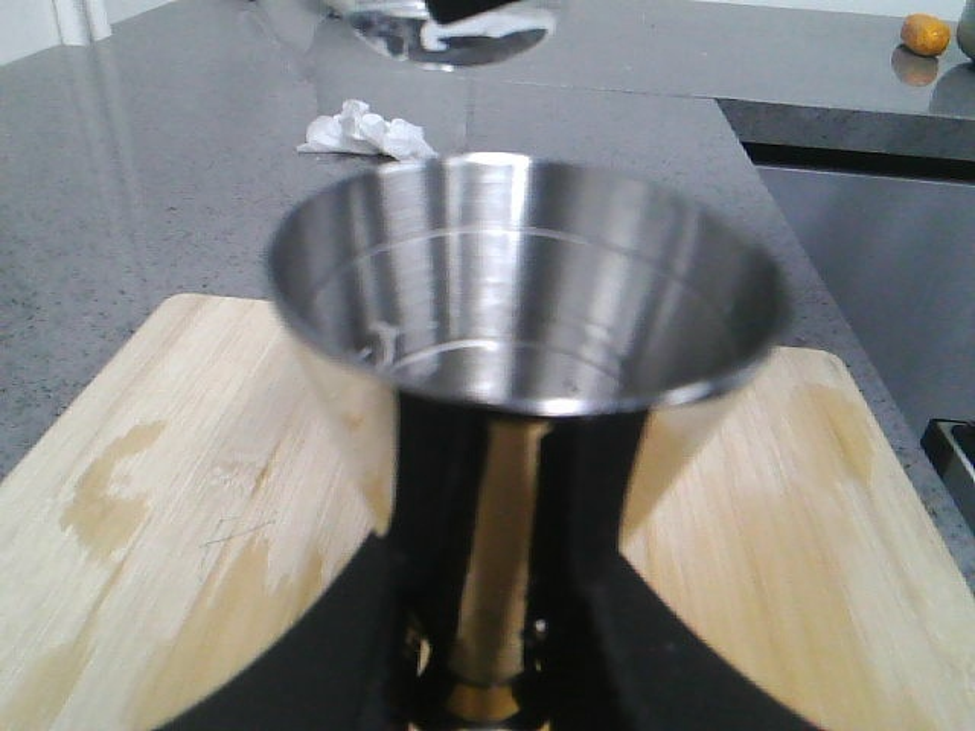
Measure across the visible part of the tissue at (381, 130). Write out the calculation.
True span: about 7.8 cm
Opposite edges: (310, 124), (422, 134)
Apparent span = sqrt((422 - 310)^2 + (134 - 124)^2) = 112 px
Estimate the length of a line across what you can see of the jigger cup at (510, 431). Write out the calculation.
True span: about 3.8 cm
Opposite edges: (354, 479), (765, 354)
Apparent span = sqrt((765 - 354)^2 + (479 - 354)^2) = 430 px
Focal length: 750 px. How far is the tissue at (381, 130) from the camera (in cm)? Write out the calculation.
Distance = focal length * true span / apparent span = 750 * 7.8 / 112 = 52.2 cm
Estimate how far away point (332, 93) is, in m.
0.635
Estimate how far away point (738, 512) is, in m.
0.227
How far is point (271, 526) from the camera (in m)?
0.212
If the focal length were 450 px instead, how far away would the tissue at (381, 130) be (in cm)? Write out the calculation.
Distance = focal length * true span / apparent span = 450 * 7.8 / 112 = 31.3 cm
